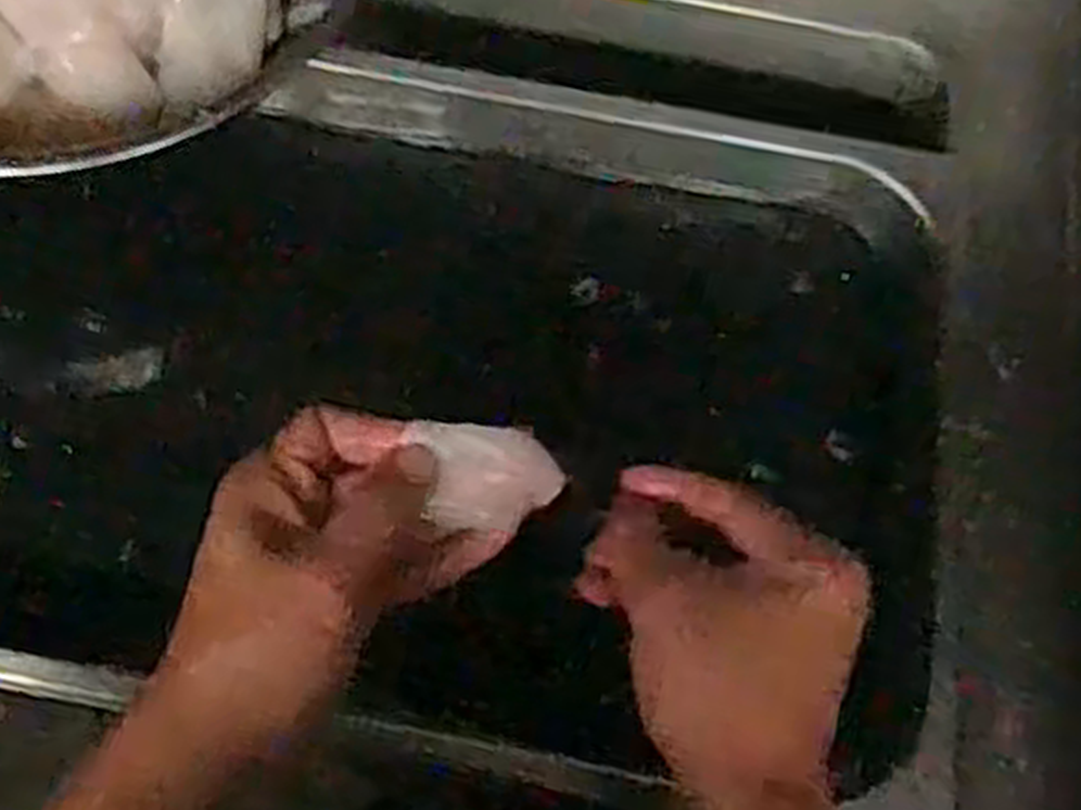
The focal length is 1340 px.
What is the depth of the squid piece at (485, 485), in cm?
46.9
